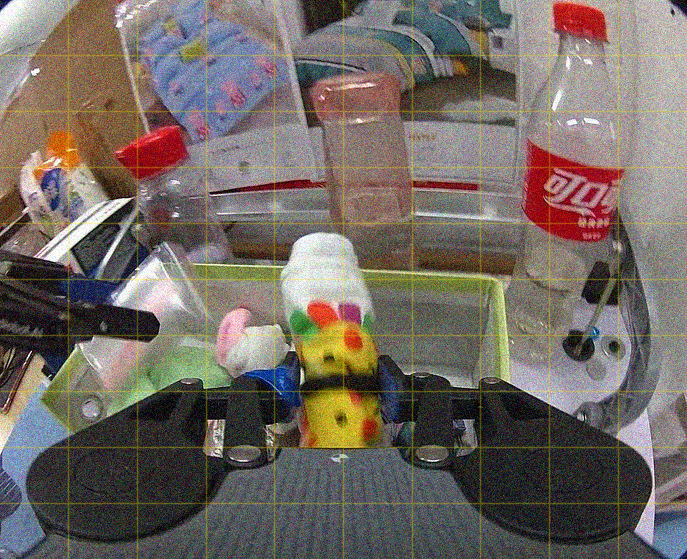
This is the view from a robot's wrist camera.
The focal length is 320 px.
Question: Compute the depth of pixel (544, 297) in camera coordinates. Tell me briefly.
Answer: Roughly 0.184m.

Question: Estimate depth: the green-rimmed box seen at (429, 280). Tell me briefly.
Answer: Somewhere near 0.178m.

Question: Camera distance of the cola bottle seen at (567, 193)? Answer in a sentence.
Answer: It's 0.127m away.

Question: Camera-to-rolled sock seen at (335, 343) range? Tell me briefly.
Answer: Around 0.122m.

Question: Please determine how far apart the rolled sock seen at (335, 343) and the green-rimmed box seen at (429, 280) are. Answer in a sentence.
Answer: I get 0.081m.

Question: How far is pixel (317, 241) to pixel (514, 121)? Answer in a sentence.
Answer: I'd say 0.219m.

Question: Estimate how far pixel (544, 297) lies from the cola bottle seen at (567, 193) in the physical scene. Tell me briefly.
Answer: About 0.082m apart.

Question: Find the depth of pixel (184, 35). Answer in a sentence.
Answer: The depth is 0.225m.

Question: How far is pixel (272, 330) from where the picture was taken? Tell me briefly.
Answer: Depth: 0.207m.

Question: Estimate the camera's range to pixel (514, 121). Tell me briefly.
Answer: 0.227m or so.

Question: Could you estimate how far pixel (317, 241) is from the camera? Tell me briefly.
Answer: 0.149m or so.

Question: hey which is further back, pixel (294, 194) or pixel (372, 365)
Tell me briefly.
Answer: Pixel (294, 194).

